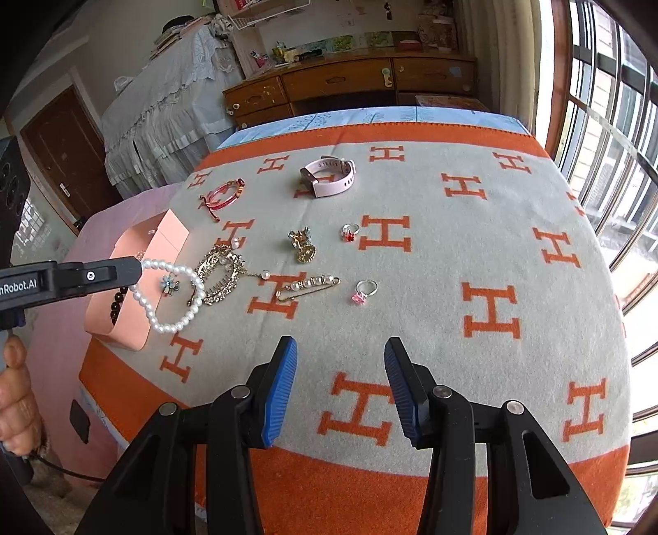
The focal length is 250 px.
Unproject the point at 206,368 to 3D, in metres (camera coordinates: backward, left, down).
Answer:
(-0.185, 0.114, 0.073)

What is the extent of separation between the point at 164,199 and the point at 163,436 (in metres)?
0.939

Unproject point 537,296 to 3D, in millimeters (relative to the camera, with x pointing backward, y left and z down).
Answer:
(-157, -159, 11)

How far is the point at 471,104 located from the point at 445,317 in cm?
86.6

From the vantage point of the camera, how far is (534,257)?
175 millimetres

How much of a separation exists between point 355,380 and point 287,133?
441 millimetres

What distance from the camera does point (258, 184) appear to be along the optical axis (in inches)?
12.80

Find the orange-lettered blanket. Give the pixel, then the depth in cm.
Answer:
(452, 255), 19.5 cm

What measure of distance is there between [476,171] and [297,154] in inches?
10.13

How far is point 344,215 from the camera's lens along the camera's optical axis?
247 millimetres

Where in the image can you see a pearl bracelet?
(173,296)

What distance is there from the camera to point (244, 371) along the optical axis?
177 millimetres

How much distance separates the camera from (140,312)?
21.3cm

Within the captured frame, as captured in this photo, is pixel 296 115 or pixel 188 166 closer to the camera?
pixel 296 115

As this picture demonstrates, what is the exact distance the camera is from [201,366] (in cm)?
18.7

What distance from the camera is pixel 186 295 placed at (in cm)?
23.7

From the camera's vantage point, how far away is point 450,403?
69 mm

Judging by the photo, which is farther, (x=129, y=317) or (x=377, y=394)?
(x=129, y=317)

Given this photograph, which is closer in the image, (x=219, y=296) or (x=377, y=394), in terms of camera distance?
(x=377, y=394)
